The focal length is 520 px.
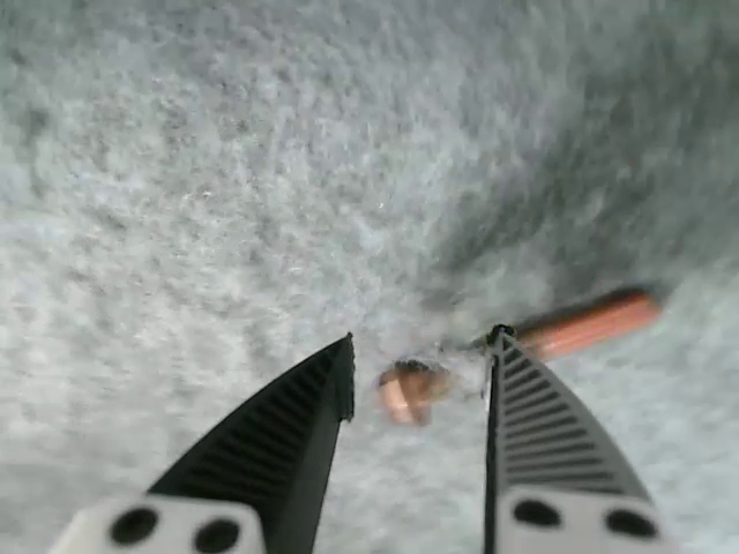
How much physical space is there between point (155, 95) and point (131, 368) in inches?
3.36

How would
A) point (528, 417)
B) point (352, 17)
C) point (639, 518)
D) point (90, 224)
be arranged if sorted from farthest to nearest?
1. point (90, 224)
2. point (352, 17)
3. point (528, 417)
4. point (639, 518)

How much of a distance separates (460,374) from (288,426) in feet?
0.224

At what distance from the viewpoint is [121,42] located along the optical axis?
124 mm

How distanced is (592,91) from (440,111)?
35 millimetres

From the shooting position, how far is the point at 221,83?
126 mm

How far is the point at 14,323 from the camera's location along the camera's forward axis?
16.2 cm

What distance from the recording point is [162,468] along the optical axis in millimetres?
183

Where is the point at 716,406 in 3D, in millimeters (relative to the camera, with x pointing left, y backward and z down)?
(-100, -152, 38)

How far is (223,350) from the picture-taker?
15.9 centimetres

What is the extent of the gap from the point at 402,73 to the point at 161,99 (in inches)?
2.34

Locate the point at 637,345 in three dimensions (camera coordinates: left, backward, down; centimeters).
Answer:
(-7.4, -14.5, 1.9)

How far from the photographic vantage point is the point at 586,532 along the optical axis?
0.226 feet

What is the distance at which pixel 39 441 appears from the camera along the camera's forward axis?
7.23 inches

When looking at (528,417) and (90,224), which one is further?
(90,224)

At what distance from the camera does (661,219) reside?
12.9 cm

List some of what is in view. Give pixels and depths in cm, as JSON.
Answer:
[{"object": "copper-coloured bolt", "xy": [404, 390], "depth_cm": 15.2}, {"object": "grey tabletop", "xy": [230, 173], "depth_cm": 13.5}]

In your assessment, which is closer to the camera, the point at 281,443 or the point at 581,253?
the point at 281,443
